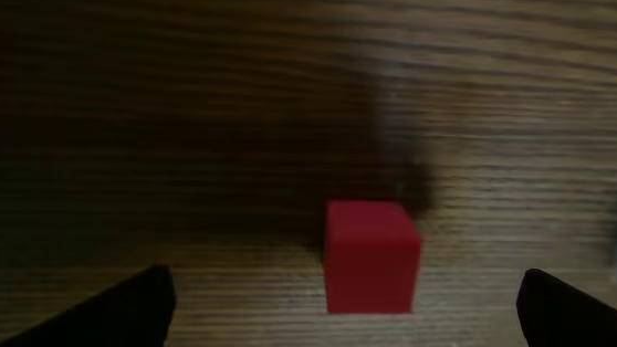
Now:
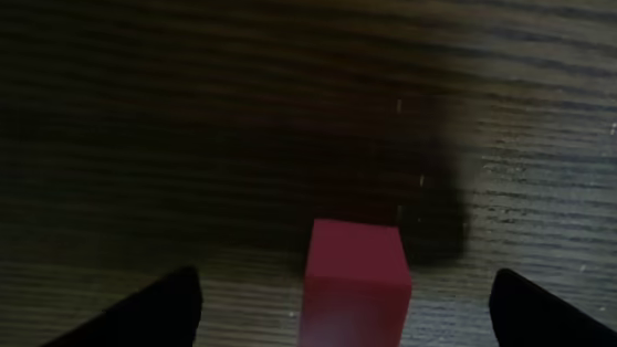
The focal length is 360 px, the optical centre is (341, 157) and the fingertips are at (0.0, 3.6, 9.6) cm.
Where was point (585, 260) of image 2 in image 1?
[554, 218]
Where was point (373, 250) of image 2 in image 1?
[382, 218]
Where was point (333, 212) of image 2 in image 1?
[338, 193]
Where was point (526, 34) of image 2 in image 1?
[489, 33]
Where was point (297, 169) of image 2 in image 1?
[308, 157]
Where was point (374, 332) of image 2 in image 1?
[393, 284]
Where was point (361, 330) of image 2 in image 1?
[382, 285]
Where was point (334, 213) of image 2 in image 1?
[339, 194]
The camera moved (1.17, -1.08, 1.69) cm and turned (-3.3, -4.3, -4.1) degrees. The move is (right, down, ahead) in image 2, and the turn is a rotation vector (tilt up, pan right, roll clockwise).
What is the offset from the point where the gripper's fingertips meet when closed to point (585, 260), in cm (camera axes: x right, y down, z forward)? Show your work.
Match in image 1: (554, 218)
Lens distortion: small
Corrected for the turn = (554, 218) rotated by (3.3, 4.3, 4.1) degrees = (585, 216)
Disparity in y = 216 − 260 = -44 px
Pixels from centre = 216 − 157 = 59 px
Depth = (focal length × move down − pixels from centre × move ahead) / disparity = (360 × (-1.08) − 59 × 1.69) / (-44) = (-388.8 − 99.71) / (-44) = -488.51 / (-44) = 11.1 cm
Right of the camera = (x − centre x) × depth / focal length = (585 − 341) × 11.1 / 360 = 7.5 cm
Down from the camera = (y − centre y) × depth / focal length = (260 − 157) × 11.1 / 360 = 3.2 cm
From the fingertips = (right, down, depth) − fingertips = (7.5, 3.2, 11.1) − (0.0, 3.6, 9.6) = (7.5, -0.4, 1.5) cm
Between the fingers? no
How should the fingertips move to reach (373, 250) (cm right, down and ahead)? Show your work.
Match in image 1: (382, 218)
Lens distortion: small
Corrected for the turn = (382, 218) rotated by (3.3, 4.3, 4.1) degrees = (405, 201)
Disparity in y = 201 − 250 = -49 px
Pixels from centre = 201 − 157 = 44 px
Depth = (focal length × move down − pixels from centre × move ahead) / disparity = (360 × (-1.08) − 44 × 1.69) / (-49) = (-388.8 − 74.36) / (-49) = -463.16 / (-49) = 9.5 cm
Right of the camera = (x − centre x) × depth / focal length = (373 − 341) × 9.5 / 360 = 0.8 cm
Down from the camera = (y − centre y) × depth / focal length = (250 − 157) × 9.5 / 360 = 2.5 cm
From the fingertips = (right, down, depth) − fingertips = (0.8, 2.5, 9.5) − (0.0, 3.6, 9.6) = (0.8, -1.1, -0.1) cm
Between the fingers? maybe
